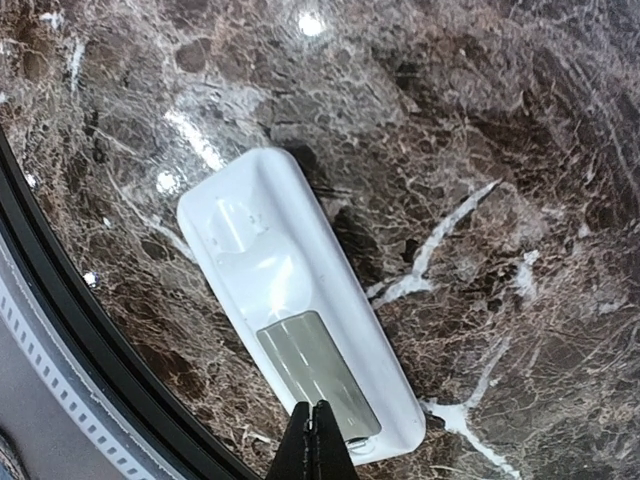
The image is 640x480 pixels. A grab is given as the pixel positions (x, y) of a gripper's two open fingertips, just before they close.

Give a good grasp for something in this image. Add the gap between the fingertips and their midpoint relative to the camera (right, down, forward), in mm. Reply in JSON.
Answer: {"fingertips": [[242, 350], [399, 288]], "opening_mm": 69, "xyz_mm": [1, 31, 126]}

